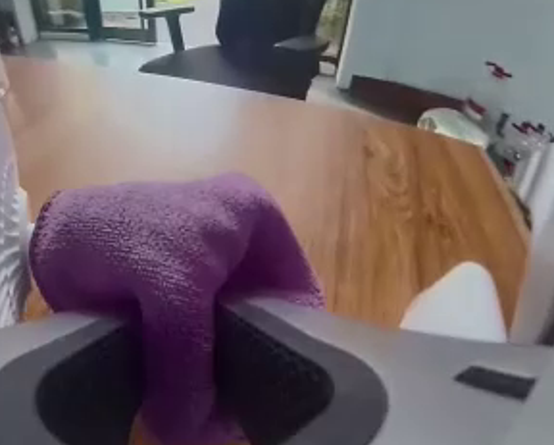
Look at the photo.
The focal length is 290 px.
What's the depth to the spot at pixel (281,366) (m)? 0.076 meters
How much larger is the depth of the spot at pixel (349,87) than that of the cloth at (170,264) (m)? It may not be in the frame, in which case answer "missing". 2.179 meters
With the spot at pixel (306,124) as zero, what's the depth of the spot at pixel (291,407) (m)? -0.246 meters
